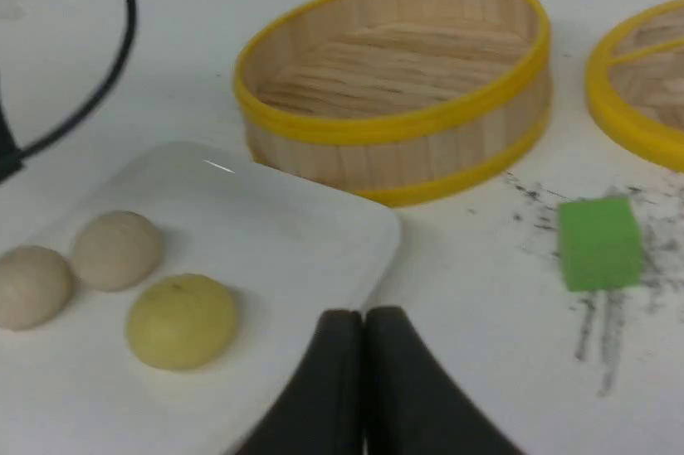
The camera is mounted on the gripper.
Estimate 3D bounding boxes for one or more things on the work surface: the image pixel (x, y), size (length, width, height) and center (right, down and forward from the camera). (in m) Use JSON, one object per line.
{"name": "green block", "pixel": [600, 243], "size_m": [0.037, 0.029, 0.034], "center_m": [0.130, 0.011, 0.389]}

